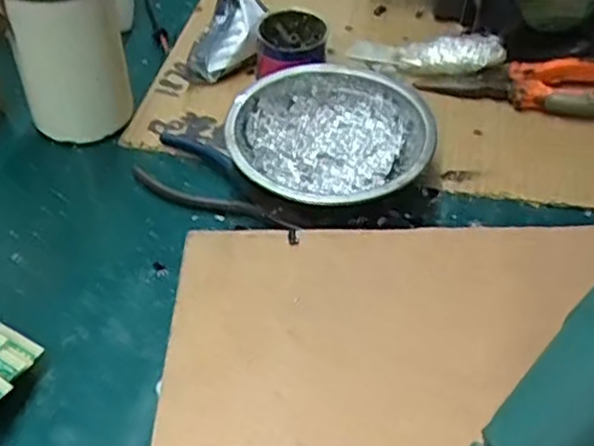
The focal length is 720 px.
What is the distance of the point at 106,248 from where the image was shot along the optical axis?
432mm

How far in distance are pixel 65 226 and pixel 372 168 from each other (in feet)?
0.644

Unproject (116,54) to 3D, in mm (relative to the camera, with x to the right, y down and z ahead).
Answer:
(-119, -110, 477)

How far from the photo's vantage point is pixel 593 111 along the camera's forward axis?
0.516 meters

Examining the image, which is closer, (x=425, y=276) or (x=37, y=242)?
(x=425, y=276)

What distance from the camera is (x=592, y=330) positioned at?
0.611 feet

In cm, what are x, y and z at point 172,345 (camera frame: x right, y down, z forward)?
(-5.8, 5.7, 33.5)

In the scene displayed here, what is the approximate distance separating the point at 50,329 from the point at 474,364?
0.725 ft

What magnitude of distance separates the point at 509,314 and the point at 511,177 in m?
0.144

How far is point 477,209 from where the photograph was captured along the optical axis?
0.458 metres

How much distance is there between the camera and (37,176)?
47.7 centimetres

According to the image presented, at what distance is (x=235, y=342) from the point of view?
1.122 ft

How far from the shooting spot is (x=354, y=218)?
449 millimetres

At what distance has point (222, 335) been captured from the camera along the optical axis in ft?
1.129

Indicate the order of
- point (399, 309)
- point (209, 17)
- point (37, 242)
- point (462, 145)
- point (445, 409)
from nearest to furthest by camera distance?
1. point (445, 409)
2. point (399, 309)
3. point (37, 242)
4. point (462, 145)
5. point (209, 17)

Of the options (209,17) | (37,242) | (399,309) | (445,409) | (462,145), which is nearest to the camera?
(445,409)

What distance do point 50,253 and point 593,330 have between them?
331 millimetres

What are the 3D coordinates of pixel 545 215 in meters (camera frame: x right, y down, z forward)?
(0.158, -0.005, 0.457)

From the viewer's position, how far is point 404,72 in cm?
54.2

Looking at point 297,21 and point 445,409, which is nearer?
point 445,409

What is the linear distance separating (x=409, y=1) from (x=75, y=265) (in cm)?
37.0

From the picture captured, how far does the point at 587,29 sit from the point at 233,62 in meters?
0.278
